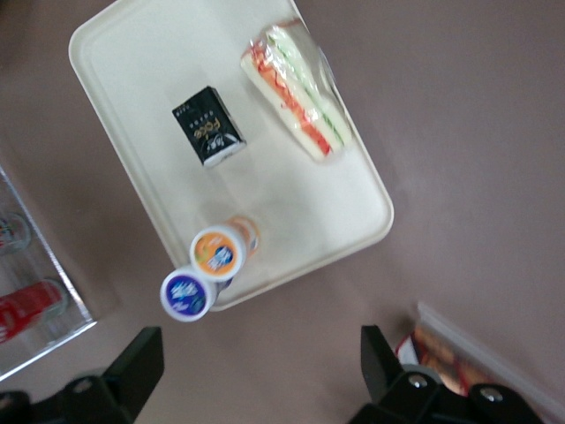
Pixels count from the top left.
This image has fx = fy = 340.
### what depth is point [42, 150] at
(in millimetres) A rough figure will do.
443 millimetres

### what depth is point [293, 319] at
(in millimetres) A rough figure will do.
420 millimetres

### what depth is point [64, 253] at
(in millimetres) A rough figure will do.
458 millimetres

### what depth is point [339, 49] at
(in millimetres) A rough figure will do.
371 millimetres

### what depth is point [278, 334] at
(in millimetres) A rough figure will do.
426 millimetres

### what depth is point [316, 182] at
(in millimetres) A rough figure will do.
392 millimetres

